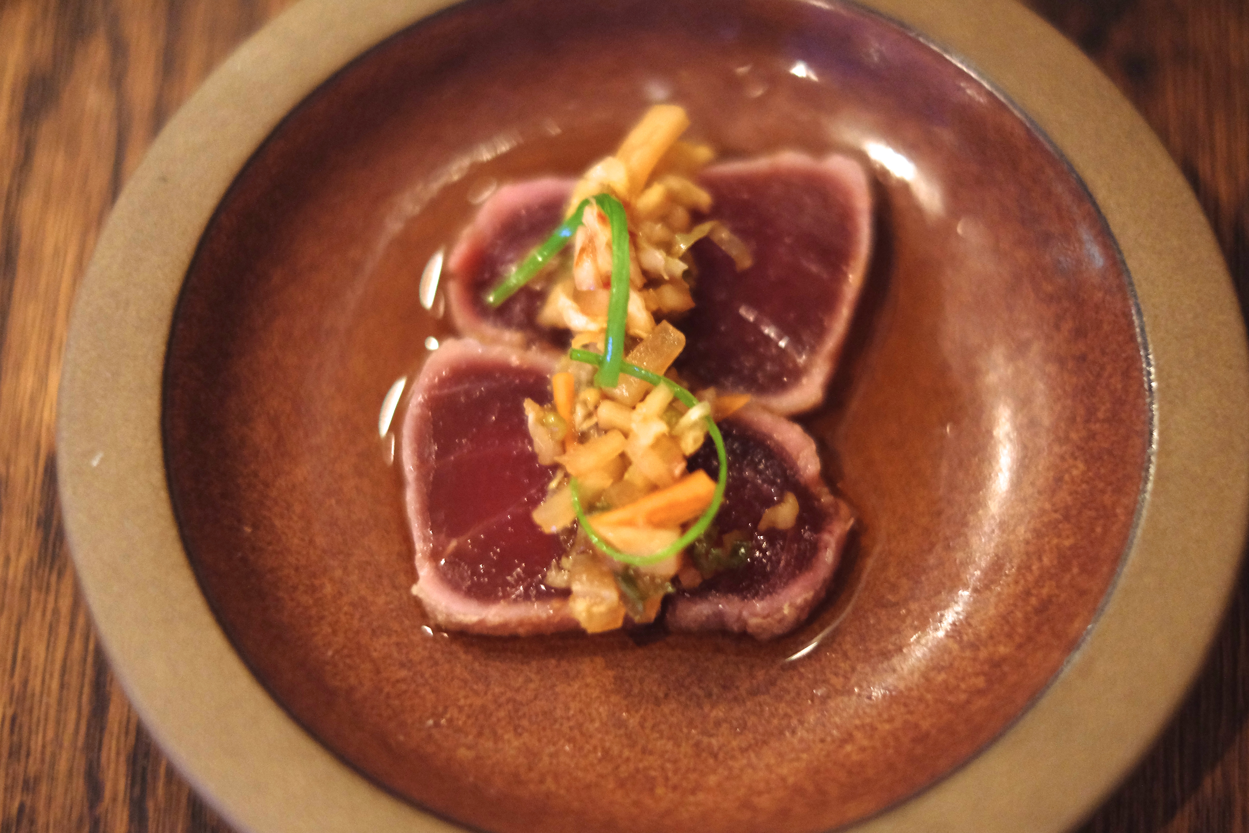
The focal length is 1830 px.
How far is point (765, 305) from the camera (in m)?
0.37
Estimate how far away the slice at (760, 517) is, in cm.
35.5
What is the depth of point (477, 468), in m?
0.35
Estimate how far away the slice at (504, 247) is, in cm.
37.9
